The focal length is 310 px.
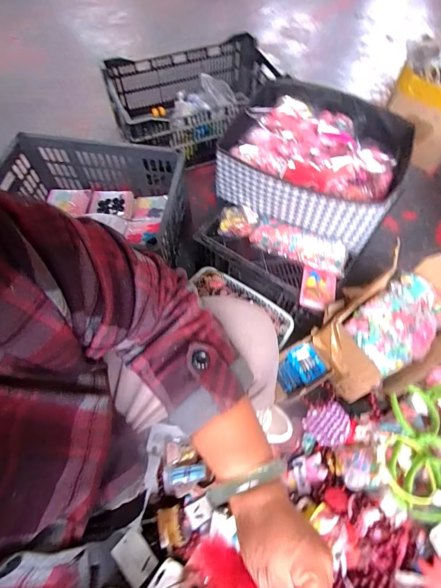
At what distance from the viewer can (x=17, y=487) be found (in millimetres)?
203

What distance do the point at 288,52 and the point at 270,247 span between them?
4.950ft

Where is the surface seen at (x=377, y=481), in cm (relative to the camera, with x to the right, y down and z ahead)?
(33.8, 40.2, 67.0)

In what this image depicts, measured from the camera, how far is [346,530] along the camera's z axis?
23.98 inches

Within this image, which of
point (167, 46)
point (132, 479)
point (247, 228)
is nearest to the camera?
point (132, 479)

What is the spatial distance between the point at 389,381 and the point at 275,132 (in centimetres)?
62.4

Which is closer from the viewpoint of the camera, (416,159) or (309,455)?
(309,455)

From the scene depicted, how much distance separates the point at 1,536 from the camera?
198 millimetres

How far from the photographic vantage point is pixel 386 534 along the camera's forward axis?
63.1 centimetres

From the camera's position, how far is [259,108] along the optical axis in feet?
2.630

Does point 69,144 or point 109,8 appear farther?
point 109,8

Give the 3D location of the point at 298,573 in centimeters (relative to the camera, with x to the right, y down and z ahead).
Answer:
(5.6, 20.3, 22.7)

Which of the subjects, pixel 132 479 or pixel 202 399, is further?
pixel 132 479

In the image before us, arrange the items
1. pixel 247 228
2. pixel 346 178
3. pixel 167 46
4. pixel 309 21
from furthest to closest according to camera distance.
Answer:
pixel 167 46 → pixel 309 21 → pixel 247 228 → pixel 346 178

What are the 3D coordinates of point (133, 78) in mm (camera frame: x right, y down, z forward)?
(-350, -866, 1253)

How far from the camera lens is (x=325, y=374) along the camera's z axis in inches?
28.78

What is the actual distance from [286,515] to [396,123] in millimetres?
885

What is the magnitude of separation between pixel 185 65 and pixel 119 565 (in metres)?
1.615

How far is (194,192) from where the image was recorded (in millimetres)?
1263

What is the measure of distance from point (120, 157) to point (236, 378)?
822mm

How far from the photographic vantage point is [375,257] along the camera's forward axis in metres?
1.069

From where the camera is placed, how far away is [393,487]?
659 millimetres

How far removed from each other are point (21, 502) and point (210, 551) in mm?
167
